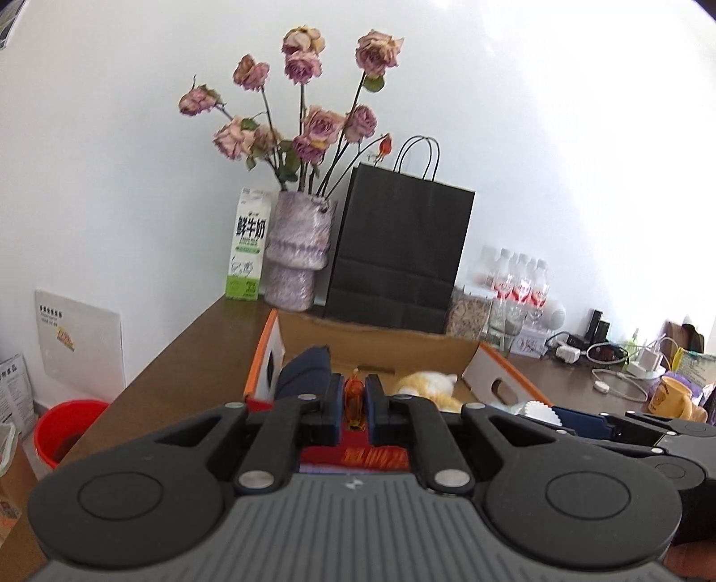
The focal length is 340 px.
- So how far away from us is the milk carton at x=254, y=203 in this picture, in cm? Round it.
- About 65cm from the camera.
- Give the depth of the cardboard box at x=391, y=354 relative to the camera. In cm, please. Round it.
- Depth: 49cm.
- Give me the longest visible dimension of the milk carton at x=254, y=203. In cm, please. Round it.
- 23cm end to end.
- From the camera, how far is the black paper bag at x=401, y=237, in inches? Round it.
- About 26in from the camera.
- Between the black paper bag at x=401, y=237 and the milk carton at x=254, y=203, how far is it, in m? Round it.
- Approximately 0.31m.
